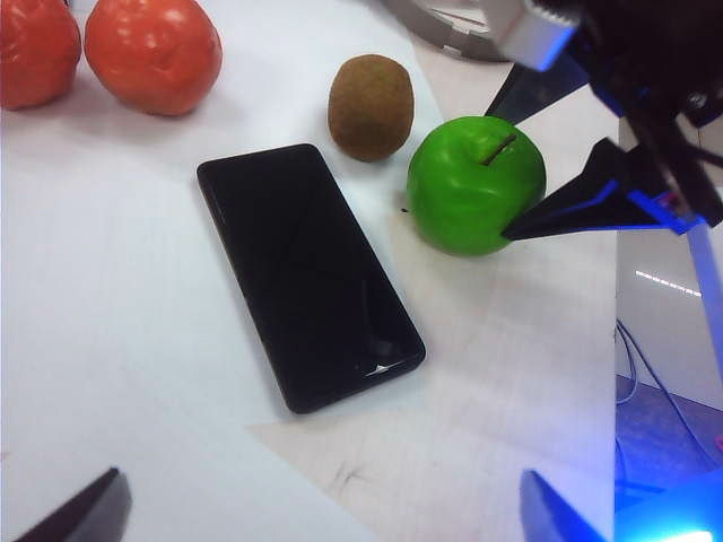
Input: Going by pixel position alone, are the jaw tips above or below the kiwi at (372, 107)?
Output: Below
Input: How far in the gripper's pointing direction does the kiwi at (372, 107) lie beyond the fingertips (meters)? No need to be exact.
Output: 0.27
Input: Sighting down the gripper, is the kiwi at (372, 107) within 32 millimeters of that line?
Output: Yes
